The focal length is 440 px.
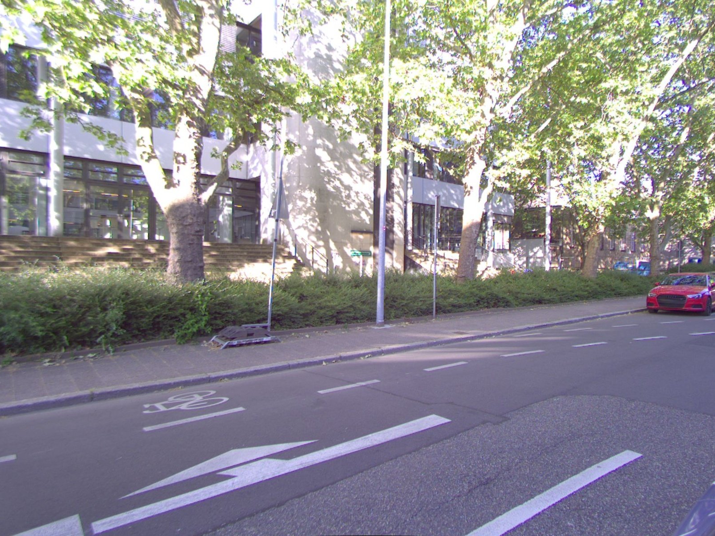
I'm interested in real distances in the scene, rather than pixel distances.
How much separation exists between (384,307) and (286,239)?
9.03m

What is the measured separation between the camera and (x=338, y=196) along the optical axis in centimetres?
1981

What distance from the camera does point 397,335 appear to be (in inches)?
367

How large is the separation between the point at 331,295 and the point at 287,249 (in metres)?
8.47

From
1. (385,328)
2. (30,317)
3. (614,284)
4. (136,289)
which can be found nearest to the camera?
(30,317)

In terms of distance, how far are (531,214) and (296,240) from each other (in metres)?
32.2

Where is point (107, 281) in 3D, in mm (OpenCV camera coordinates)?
(-4159, 218, 7509)

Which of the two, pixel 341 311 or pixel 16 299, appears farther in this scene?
pixel 341 311

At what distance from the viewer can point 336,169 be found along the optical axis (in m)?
19.7

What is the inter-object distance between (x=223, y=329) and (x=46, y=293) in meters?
2.73

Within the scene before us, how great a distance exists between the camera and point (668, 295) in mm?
14828

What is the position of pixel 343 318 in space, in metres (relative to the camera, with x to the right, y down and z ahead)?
(-0.31, 1.11, 10.22)

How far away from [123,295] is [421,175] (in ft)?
81.5

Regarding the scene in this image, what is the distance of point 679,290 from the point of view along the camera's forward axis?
14.6 metres

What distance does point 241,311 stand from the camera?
28.7 feet

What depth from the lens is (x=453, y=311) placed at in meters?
12.5

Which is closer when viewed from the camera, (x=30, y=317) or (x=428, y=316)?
(x=30, y=317)

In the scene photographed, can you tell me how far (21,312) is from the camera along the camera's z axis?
22.3 feet

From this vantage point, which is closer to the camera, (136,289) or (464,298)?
(136,289)

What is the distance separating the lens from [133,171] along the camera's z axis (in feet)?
77.3

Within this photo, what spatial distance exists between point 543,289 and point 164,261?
13.2m

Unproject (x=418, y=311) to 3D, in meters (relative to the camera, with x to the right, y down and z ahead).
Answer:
(1.61, 1.09, 11.65)

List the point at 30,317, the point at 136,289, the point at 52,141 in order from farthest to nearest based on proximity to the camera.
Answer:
the point at 52,141 > the point at 136,289 > the point at 30,317
